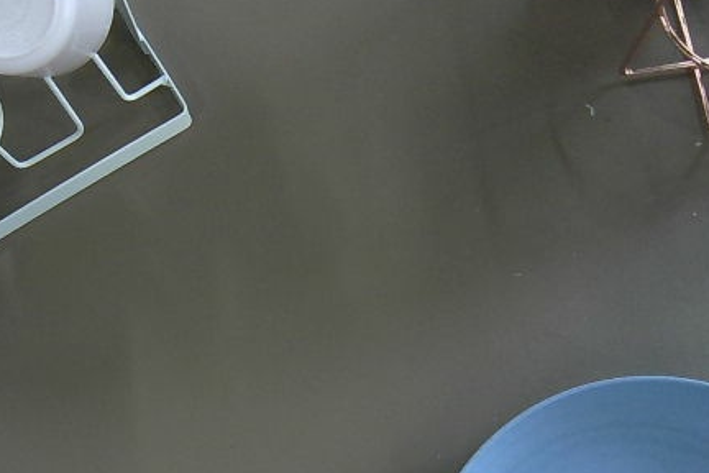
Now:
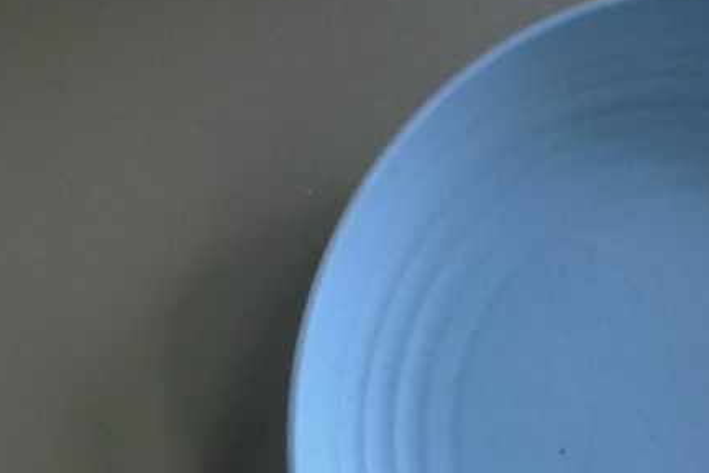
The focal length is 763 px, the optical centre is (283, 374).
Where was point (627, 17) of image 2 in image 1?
[610, 390]
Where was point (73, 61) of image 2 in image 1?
[324, 378]
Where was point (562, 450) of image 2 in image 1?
out of view
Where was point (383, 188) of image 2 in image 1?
[476, 468]
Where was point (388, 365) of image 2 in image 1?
out of view
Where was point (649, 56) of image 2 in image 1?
[624, 405]
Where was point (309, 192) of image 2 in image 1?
[439, 455]
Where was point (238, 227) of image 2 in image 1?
[401, 470]
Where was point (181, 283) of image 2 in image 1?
out of view
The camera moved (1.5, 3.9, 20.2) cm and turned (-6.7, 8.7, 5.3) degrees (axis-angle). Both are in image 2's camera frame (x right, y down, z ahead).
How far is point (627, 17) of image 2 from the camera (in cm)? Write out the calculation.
Match in image 1: (610, 390)
Lens distortion: small
Without the rotation = (610, 390) rotated by (6.7, -8.7, -5.3) degrees = (478, 278)
Parallax in y = 278 − 17 = 261 px
Pixels from centre = 278 − 374 = -96 px
Depth = (focal length × move down − pixels from centre × move ahead) / parallax = (763 × 3.9 − (-96) × 20.2) / 261 = (2975.7 − (-1939.2)) / 261 = 4914.9 / 261 = 18.8 cm
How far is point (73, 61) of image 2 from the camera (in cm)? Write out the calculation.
Match in image 1: (324, 378)
Lens distortion: small
Without the rotation = (324, 378) rotated by (6.7, -8.7, -5.3) degrees = (204, 290)
Parallax in y = 290 − 61 = 229 px
Pixels from centre = 290 − 374 = -84 px
Depth = (focal length × move down − pixels from centre × move ahead) / parallax = (763 × 3.9 − (-84) × 20.2) / 229 = (2975.7 − (-1696.8)) / 229 = 4672.5 / 229 = 20.4 cm
